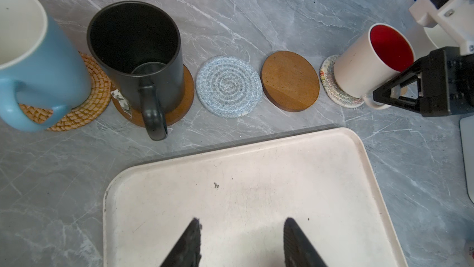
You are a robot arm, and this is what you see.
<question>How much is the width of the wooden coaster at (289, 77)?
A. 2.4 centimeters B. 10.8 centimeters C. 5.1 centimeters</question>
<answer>B.</answer>
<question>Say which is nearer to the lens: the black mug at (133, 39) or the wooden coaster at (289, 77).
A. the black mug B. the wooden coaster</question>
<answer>A.</answer>
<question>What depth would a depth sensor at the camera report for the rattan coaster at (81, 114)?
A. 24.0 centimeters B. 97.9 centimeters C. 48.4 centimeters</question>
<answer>A.</answer>
